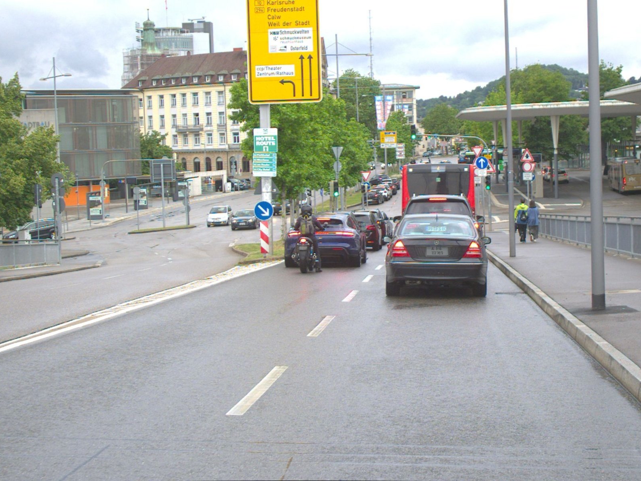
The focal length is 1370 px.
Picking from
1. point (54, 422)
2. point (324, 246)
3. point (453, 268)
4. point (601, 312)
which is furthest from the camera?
point (324, 246)

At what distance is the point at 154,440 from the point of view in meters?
8.79

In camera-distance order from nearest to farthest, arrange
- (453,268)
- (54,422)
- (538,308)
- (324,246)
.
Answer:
(54,422), (538,308), (453,268), (324,246)

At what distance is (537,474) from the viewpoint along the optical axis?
7871mm

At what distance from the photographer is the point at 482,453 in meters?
8.47

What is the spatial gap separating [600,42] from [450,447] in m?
9.51

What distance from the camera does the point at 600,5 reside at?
17.0 metres

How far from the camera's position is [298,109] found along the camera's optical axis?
5204 cm

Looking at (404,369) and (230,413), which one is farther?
(404,369)

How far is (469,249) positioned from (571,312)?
470 cm

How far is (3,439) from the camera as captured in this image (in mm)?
8837

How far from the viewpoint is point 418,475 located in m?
7.82

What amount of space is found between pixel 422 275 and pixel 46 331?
7451 mm

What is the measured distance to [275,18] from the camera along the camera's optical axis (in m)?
43.0

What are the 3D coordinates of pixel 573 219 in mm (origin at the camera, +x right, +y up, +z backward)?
(9207, 761, -50259)

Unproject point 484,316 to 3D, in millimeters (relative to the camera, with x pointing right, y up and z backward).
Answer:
(2256, -1029, -18922)

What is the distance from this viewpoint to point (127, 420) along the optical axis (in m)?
9.63

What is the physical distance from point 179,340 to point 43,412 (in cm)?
551

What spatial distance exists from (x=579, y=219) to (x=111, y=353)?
1397 inches

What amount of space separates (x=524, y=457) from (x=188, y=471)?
209 centimetres

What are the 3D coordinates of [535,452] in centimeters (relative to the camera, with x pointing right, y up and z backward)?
(135, -132, -865)

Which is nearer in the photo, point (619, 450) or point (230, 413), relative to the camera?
point (619, 450)

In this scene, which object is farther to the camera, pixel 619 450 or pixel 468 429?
pixel 468 429
